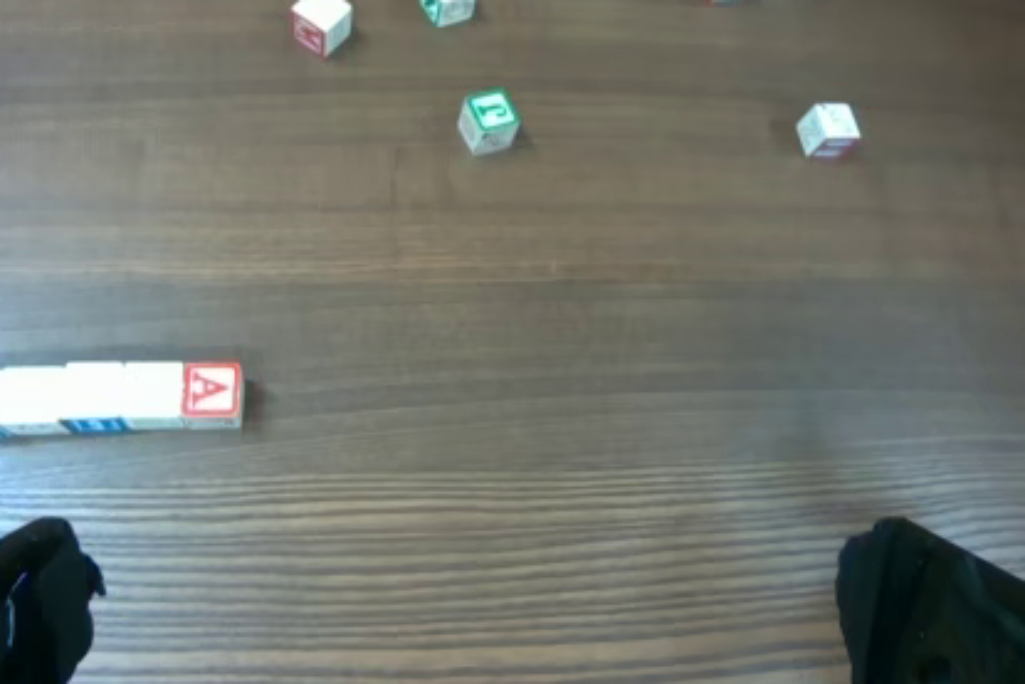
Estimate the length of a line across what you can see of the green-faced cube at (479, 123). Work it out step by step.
True size ~ 4.1 cm
Opposite edges: (460, 130), (516, 112)
Apparent size = sqrt((516 - 460)**2 + (130 - 112)**2) = 59 px
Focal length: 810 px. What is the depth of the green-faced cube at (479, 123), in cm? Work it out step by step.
Distance from the camera = focal length * true size / apparent size = 810 * 4.1 / 59 = 56.3 cm
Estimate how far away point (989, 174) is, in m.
0.64
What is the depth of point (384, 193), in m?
0.53
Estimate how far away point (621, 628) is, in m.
0.45
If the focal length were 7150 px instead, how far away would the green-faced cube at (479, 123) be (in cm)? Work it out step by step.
Distance from the camera = focal length * true size / apparent size = 7150 * 4.1 / 59 = 496.9 cm
